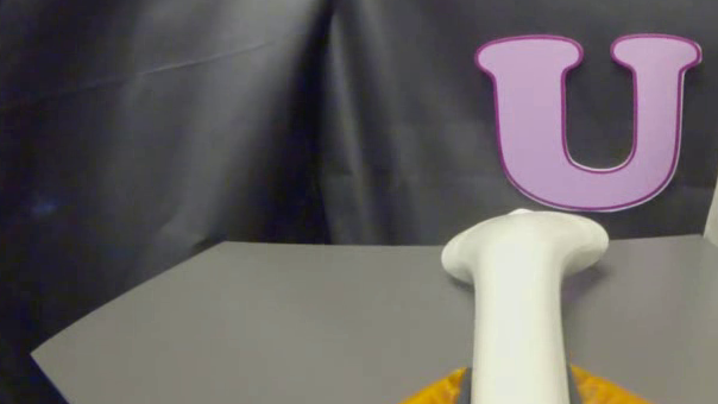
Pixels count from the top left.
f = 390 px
deeper of the surface at 511,170 and the grey table located at 253,339: the surface at 511,170
estimated depth of the surface at 264,300: 28 cm
more remote of the surface at 580,140 and the surface at 344,360: the surface at 580,140
the grey table located at 253,339 / the surface at 264,300 distance: 6 cm
